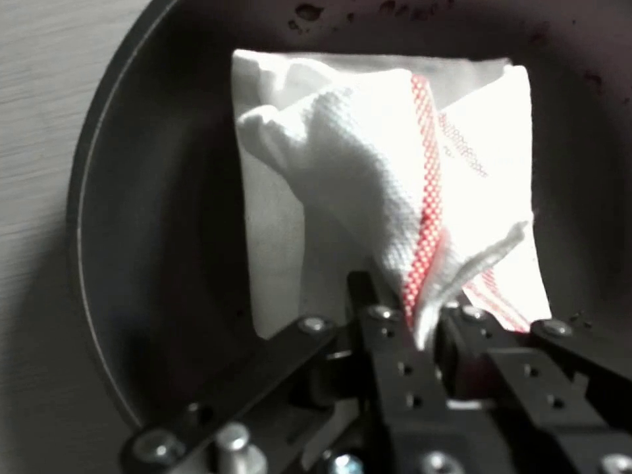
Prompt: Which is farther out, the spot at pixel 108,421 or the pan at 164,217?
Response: The spot at pixel 108,421

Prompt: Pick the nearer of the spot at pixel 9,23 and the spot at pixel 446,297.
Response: The spot at pixel 446,297

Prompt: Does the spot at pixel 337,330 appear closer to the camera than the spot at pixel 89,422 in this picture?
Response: Yep

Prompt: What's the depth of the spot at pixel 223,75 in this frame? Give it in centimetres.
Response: Roughly 22.6 cm

